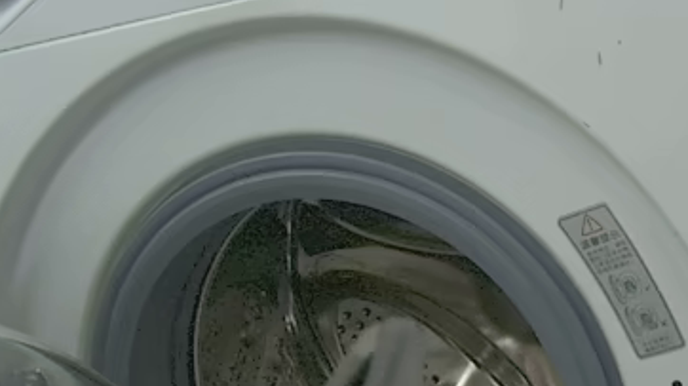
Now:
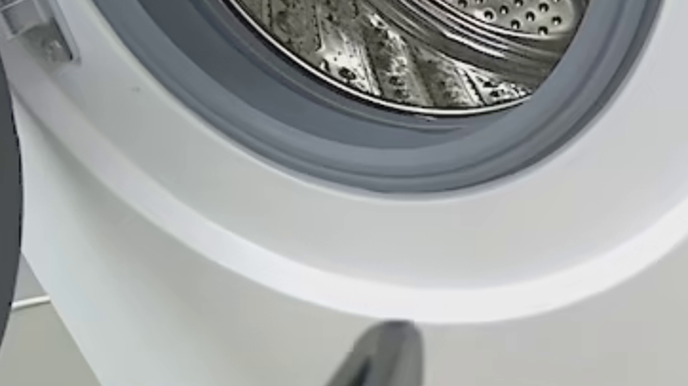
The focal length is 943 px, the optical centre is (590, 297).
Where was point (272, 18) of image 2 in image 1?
out of view
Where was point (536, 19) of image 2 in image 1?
out of view
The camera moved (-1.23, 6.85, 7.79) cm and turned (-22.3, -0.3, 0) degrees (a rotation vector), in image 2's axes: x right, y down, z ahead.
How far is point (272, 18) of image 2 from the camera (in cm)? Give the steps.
Same point in image 1: out of view, so can't triangulate
Depth by eye ≈ 61.0 cm
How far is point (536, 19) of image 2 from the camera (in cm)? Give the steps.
Same point in image 1: out of view, so can't triangulate
Depth by eye ≈ 84.9 cm
